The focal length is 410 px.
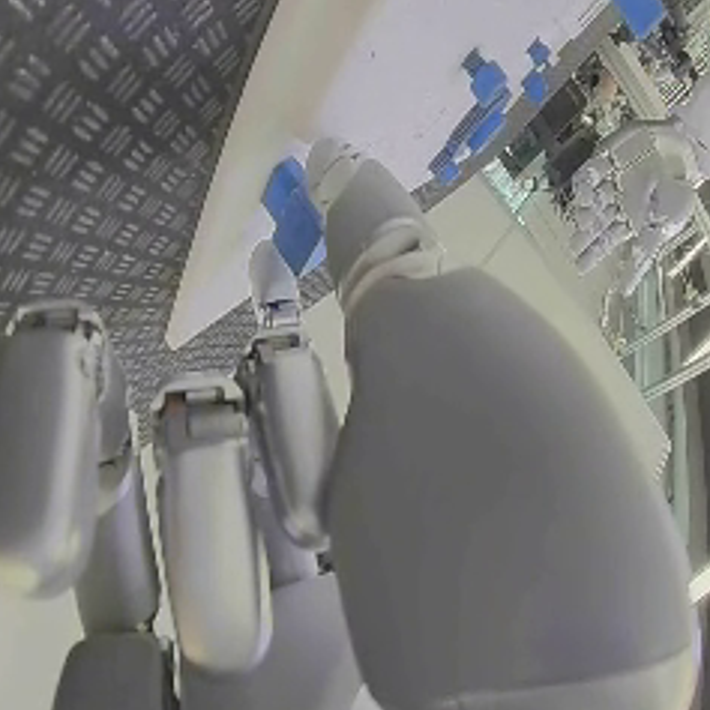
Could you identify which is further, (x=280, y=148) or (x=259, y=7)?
(x=280, y=148)

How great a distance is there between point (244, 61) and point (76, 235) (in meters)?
0.05

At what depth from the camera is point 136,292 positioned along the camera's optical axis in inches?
4.87

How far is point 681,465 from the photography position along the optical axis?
92.34 inches

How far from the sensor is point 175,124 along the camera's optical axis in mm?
82

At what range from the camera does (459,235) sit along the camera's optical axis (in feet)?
4.71

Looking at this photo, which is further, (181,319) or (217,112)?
(181,319)

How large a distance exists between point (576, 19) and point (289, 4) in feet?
0.92

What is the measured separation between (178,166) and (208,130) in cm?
1.1

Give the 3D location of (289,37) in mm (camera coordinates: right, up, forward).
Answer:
(-15, 54, 76)

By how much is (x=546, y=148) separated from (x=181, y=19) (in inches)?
86.97

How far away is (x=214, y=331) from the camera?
225mm

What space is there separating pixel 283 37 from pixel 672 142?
1.362 feet

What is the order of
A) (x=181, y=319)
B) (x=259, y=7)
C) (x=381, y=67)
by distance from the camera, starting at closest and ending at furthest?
(x=259, y=7) < (x=381, y=67) < (x=181, y=319)

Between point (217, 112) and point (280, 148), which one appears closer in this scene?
point (217, 112)

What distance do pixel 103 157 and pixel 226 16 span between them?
0.03 meters

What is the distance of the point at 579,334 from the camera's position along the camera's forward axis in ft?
4.28

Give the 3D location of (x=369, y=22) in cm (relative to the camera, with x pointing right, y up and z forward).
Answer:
(0.2, 5.4, 7.2)

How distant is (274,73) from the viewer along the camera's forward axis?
8.3cm

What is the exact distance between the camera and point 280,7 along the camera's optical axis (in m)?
0.07

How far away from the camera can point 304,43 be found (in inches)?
3.02

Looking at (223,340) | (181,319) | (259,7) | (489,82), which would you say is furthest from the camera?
(223,340)

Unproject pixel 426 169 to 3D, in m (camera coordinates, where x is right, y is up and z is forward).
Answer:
(0.057, 0.120, 0.310)
